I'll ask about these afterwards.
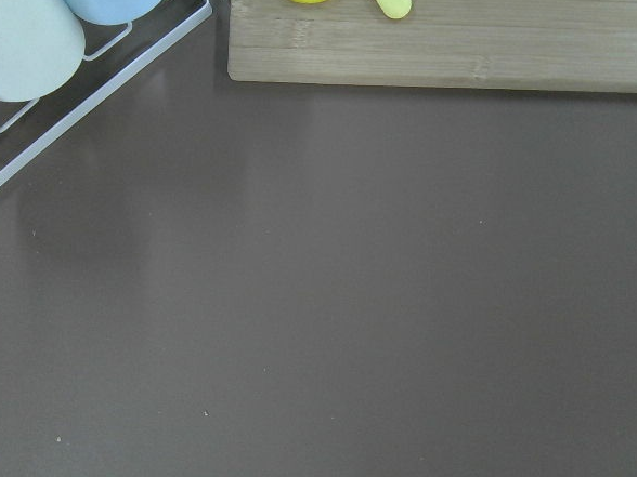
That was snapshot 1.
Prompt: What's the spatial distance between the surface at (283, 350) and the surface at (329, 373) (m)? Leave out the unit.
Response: 0.038

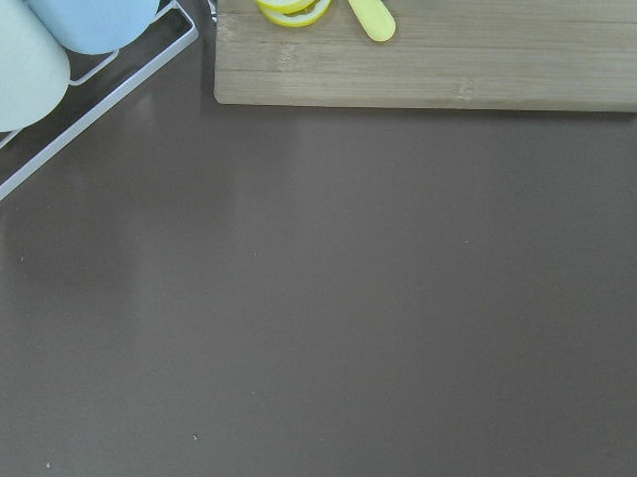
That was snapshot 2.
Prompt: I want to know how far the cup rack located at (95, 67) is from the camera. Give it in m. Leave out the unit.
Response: 0.382

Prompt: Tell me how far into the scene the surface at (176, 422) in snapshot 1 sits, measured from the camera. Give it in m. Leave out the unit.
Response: 0.372

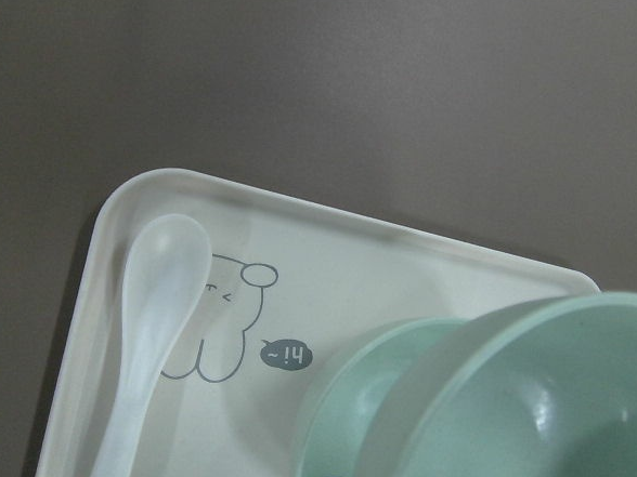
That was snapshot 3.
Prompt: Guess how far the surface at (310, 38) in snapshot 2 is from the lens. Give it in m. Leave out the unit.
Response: 0.376

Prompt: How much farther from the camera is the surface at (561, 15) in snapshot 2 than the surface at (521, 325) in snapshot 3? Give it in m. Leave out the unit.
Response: 0.219

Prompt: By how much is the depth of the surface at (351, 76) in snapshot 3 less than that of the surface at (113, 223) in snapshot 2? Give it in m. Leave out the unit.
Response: 0.113

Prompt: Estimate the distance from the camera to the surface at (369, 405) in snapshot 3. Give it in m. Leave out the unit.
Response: 0.246

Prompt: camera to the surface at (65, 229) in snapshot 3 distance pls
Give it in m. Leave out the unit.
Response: 0.226

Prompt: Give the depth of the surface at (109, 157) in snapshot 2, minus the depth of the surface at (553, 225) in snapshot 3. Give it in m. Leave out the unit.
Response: 0.066

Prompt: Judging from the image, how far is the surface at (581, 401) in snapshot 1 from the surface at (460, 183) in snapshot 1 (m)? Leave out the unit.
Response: 0.185

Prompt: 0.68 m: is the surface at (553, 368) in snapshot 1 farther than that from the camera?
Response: no

